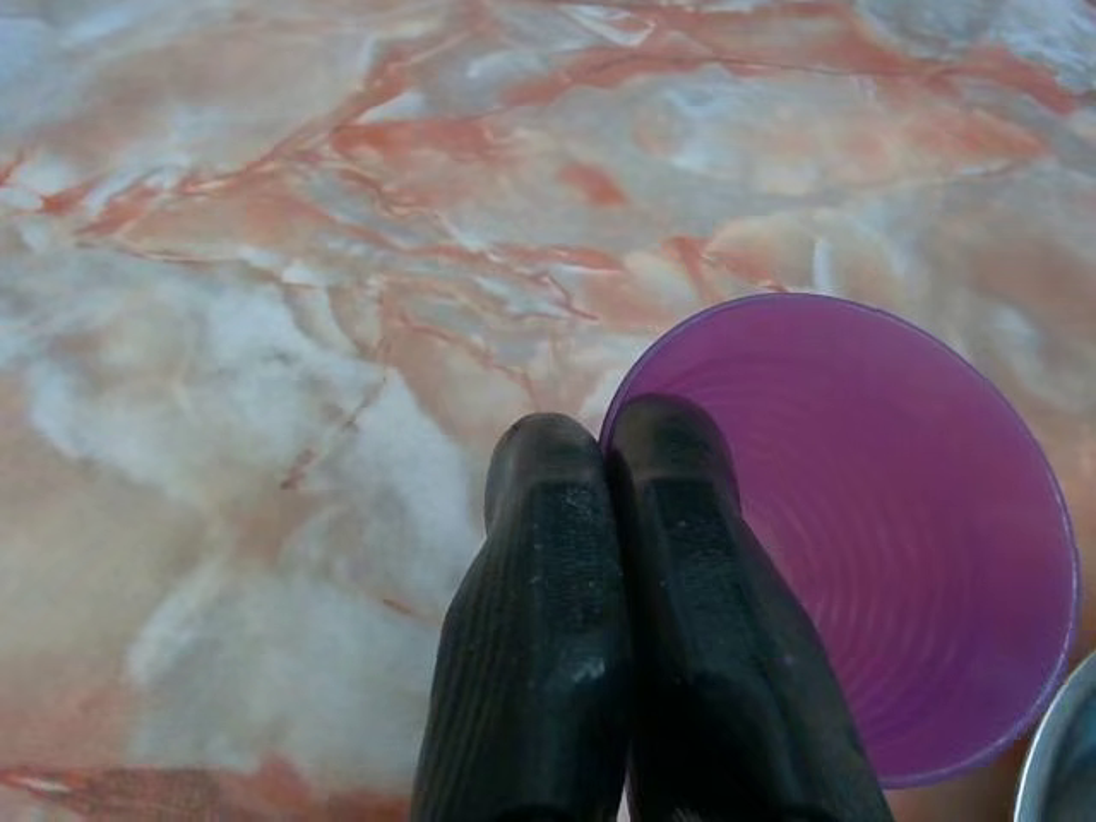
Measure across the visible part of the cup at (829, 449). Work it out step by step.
Actual size ~ 7.4 cm
Endpoints: (713, 306), (1039, 710)
Size in the image = sqrt((1039 - 713)**2 + (710 - 306)**2) = 519 px
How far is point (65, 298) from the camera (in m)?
0.20
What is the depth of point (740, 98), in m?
0.32
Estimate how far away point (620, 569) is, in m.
0.07
